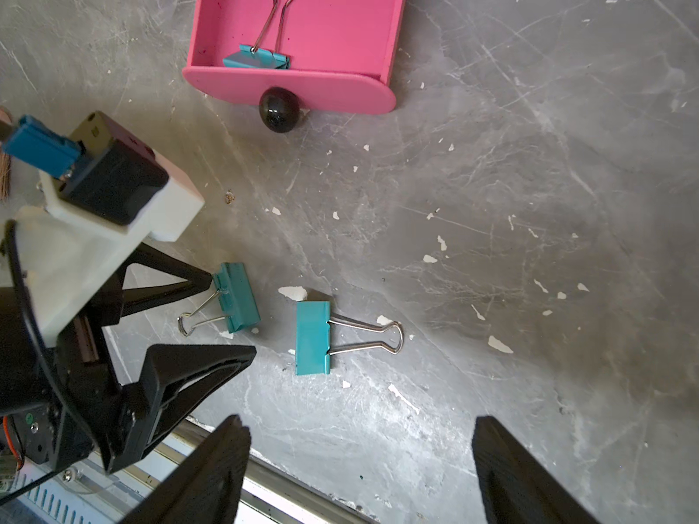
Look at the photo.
Q: What distance separates the spot at pixel (10, 137) from the camera (cm)?
A: 11
Q: Report the depth value at the spot at pixel (271, 211). Report lengths in cm.
A: 26
Q: What distance is there between the spot at pixel (511, 491) and the spot at pixel (271, 211) (cm)?
A: 23
Q: camera to the spot at pixel (532, 43) distance pls
Report lengths in cm.
A: 21
